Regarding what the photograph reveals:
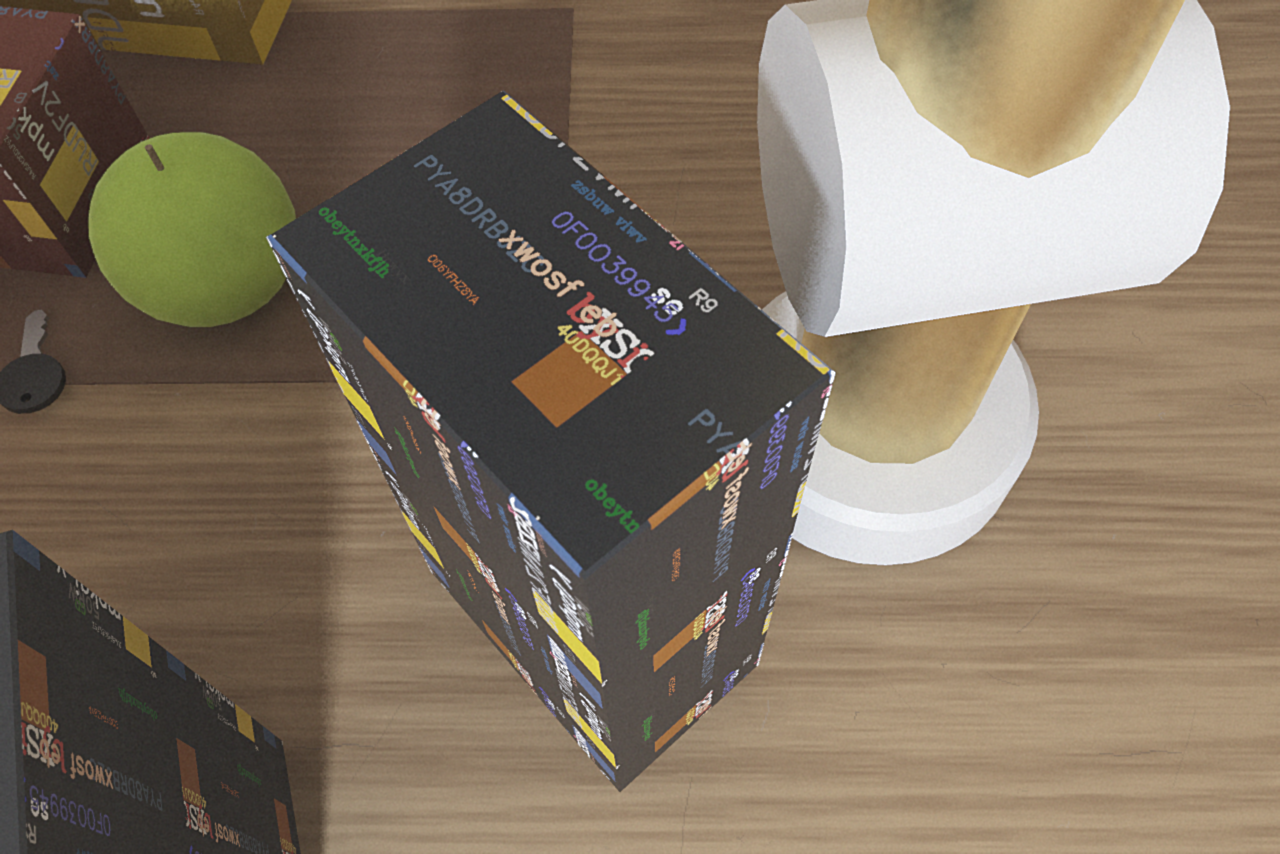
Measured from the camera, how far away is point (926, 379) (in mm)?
299

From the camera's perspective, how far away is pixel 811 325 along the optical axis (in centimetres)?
26.9

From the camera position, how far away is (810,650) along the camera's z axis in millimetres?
349

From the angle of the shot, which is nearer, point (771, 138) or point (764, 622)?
point (771, 138)

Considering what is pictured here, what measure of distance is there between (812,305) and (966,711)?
15.2 cm

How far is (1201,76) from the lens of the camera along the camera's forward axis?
228 mm

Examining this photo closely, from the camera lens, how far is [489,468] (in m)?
0.18

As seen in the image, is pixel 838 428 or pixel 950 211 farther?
pixel 838 428

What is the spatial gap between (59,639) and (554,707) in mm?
154

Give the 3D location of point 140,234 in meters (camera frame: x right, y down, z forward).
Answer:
(-0.168, -0.065, 0.362)

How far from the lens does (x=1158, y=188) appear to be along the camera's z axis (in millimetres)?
233

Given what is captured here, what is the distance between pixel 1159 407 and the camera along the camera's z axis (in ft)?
1.28

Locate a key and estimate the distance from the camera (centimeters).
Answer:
(32,372), 40.1 centimeters

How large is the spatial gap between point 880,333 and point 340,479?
0.20 metres

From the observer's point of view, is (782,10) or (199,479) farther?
(199,479)

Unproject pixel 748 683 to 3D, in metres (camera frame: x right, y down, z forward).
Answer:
(0.035, 0.082, 0.344)

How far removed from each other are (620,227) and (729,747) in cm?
18.8

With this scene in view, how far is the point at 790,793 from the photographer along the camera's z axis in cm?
32.7
